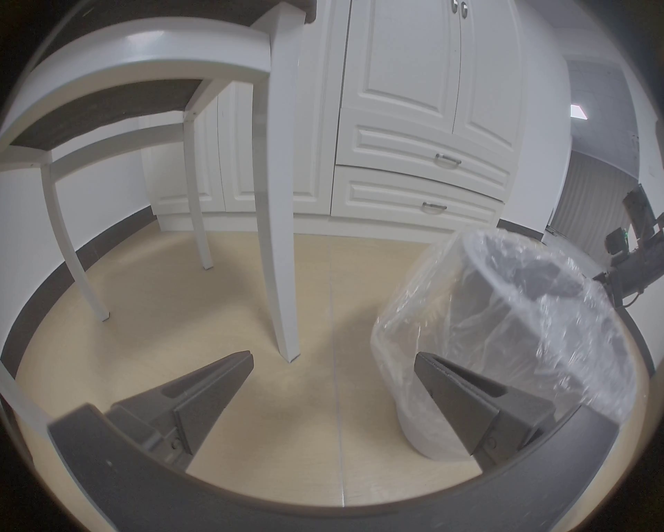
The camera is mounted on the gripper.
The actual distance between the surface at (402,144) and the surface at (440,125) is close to 168 mm.
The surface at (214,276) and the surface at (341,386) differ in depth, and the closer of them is the surface at (341,386).
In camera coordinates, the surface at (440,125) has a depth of 451 mm.
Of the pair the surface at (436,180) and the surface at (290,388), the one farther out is the surface at (436,180).
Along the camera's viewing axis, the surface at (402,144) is 495 mm out.
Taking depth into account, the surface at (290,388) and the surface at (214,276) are 359 mm apart.
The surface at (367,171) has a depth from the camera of 556 mm.
